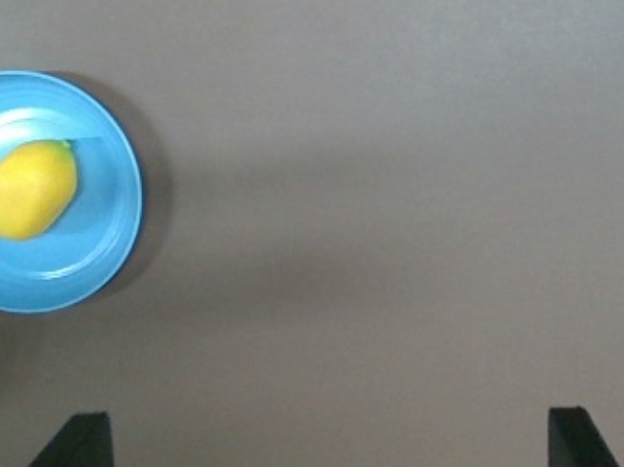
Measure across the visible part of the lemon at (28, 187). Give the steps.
Physical size ≈ 5.7 cm
Edges: (4, 160), (56, 219)
Size in the image = √((56 - 4)² + (219 - 160)²) = 79 px
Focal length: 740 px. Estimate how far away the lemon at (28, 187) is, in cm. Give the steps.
Depth = focal length · physical size / size in the image = 740 · 5.7 / 79 = 53.4 cm
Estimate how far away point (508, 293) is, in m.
0.60
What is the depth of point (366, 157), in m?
0.59
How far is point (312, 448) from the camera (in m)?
0.61
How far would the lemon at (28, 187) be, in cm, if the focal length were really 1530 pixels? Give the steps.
Depth = focal length · physical size / size in the image = 1530 · 5.7 / 79 = 110.4 cm
